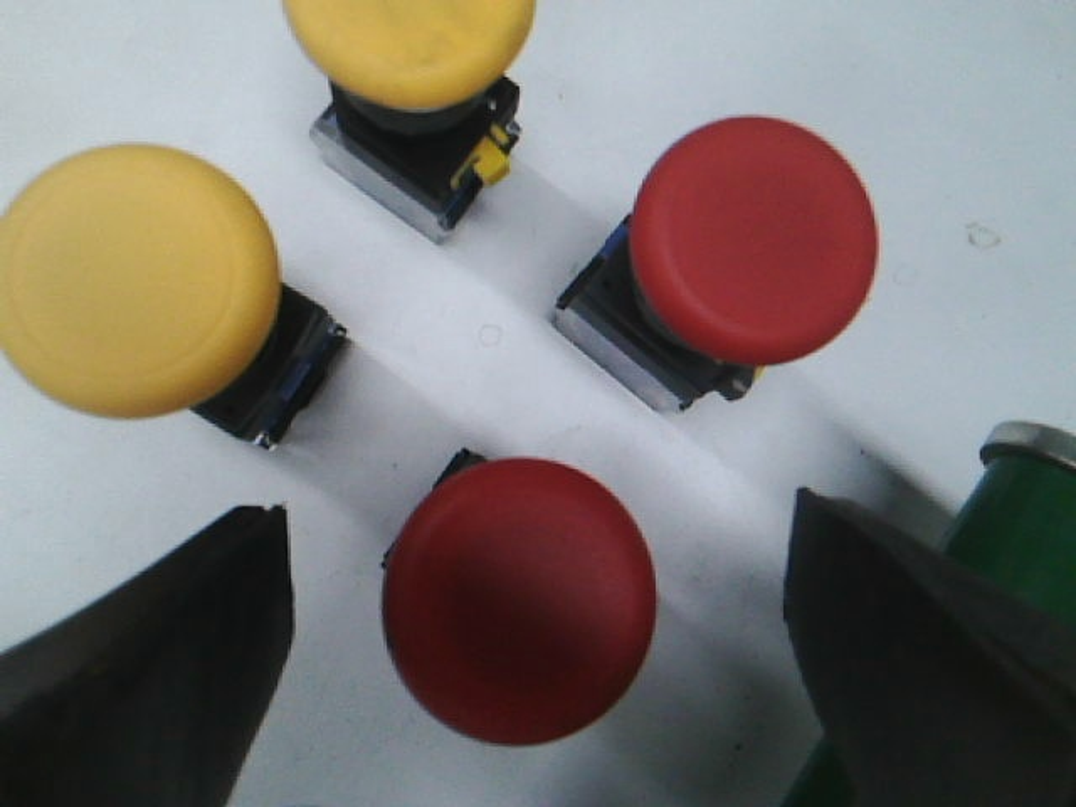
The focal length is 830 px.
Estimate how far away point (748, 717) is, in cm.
19.3
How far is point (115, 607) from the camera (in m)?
0.082
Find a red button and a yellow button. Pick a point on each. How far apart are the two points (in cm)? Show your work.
Red button: pixel (522, 592), depth ≈ 11.6 cm
Yellow button: pixel (140, 269), depth ≈ 11.5 cm
Gap in the image plane ≈ 6.9 cm
Depth gap = 11.6 − 11.5 = 0.1 cm
Total distance = √(gap in the image plane² + depth gap²) = √(6.9² + 0.1²) = 6.9 cm
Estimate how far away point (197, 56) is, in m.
0.198
